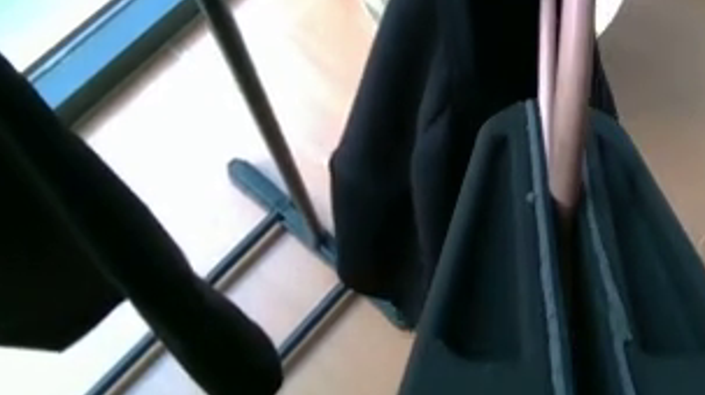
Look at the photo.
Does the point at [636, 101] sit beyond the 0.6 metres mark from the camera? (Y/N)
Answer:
Y.
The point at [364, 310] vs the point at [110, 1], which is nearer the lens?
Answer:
Of the point at [364, 310] and the point at [110, 1], the shallower in depth is the point at [364, 310].
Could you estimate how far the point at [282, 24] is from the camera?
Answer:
The depth of the point at [282, 24] is 1.46 metres.
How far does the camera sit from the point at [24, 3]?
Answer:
In this image, the depth of the point at [24, 3] is roughly 1.28 metres.
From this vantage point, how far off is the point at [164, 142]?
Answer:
In camera coordinates, the point at [164, 142] has a depth of 1.39 metres.
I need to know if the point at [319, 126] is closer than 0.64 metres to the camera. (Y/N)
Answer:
N.
